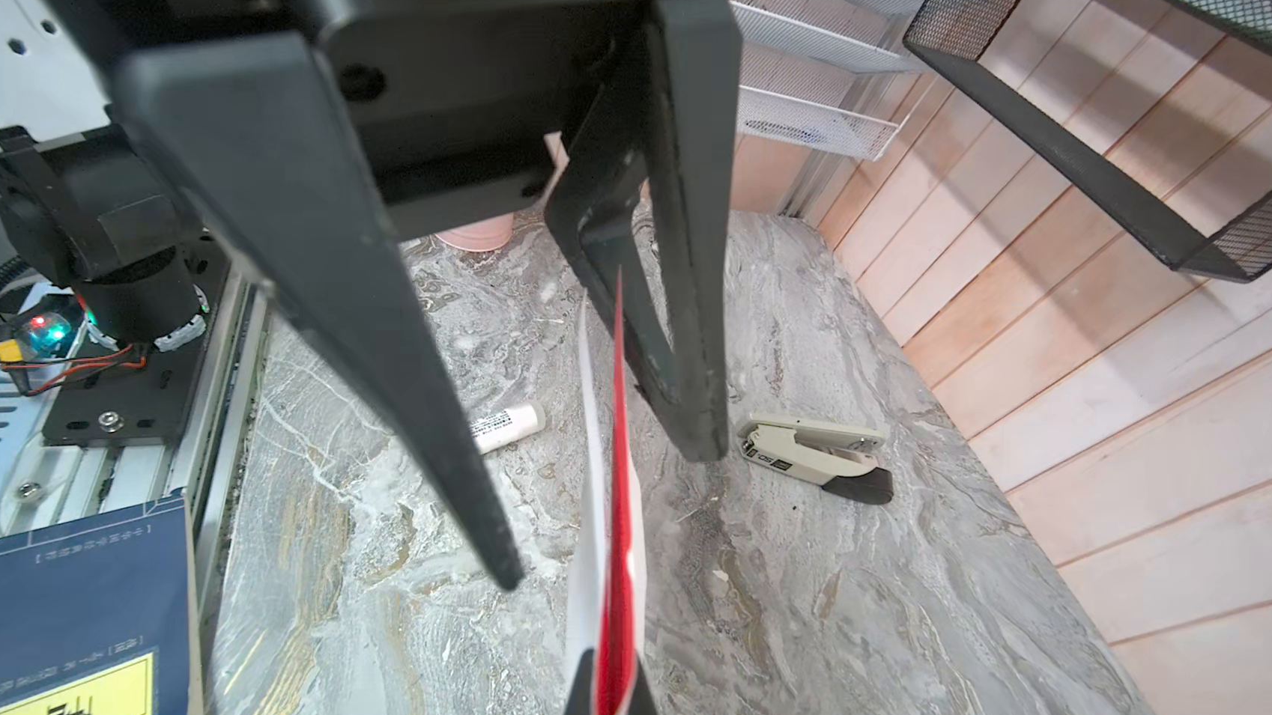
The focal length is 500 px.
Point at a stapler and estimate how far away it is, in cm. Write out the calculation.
Position in the image: (816, 450)
Endpoints: (814, 483), (820, 421)
Apparent size = √((820 - 814)² + (483 - 421)²) = 62 px
True size ≈ 5.5 cm
Depth = focal length · true size / apparent size = 500 · 5.5 / 62 = 44.4 cm
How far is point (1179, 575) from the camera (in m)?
0.435
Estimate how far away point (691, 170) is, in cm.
8.9
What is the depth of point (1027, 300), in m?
0.541
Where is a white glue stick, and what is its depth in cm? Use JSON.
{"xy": [517, 422], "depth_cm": 39.3}
